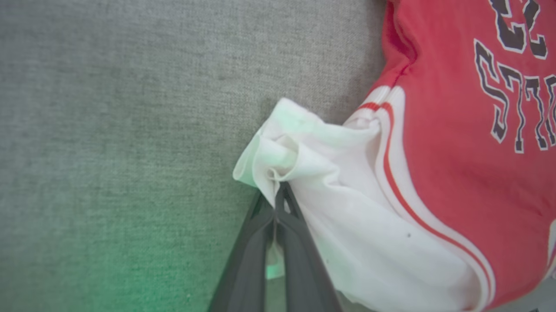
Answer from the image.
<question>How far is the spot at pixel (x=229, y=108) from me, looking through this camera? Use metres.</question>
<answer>Approx. 0.101m.</answer>
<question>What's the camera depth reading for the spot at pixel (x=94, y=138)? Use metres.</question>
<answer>Approx. 0.089m.</answer>
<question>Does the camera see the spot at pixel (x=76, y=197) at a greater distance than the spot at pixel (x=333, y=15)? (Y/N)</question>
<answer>N.</answer>
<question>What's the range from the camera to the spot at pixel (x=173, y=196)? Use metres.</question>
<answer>Approx. 0.096m.</answer>
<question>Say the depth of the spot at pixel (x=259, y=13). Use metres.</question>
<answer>Approx. 0.108m.</answer>
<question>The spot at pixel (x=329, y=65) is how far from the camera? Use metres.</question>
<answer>Approx. 0.115m.</answer>
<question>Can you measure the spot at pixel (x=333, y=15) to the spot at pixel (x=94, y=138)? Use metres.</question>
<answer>Approx. 0.134m.</answer>
